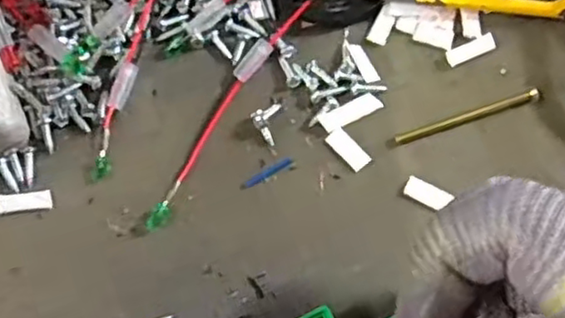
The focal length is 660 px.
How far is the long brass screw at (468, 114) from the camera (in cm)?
25.4
